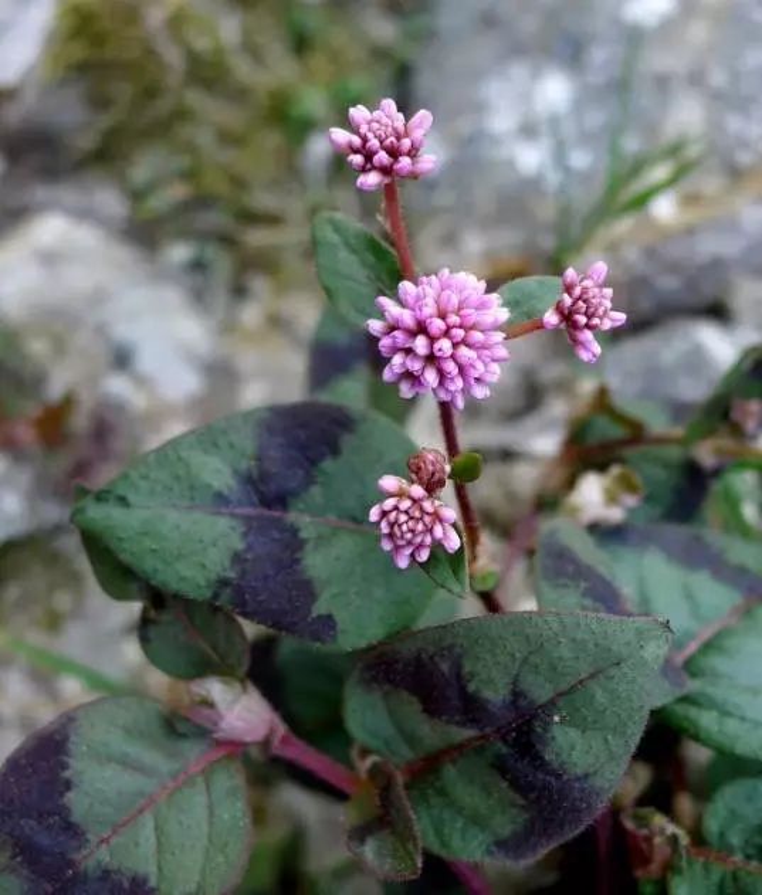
Question: I need to know if the spot at x=449, y=387 is closer than 22 centimetres to the camera. Answer yes or no.
Answer: Yes

Question: Of the pink flower head seen at x=442, y=336 and the spot at x=615, y=507, which one is farther from the camera?
Answer: It's the spot at x=615, y=507.

Question: What distance separates the flower head with green calyx seen at x=413, y=519 from the camera?
Answer: Somewhere near 13.3 centimetres.

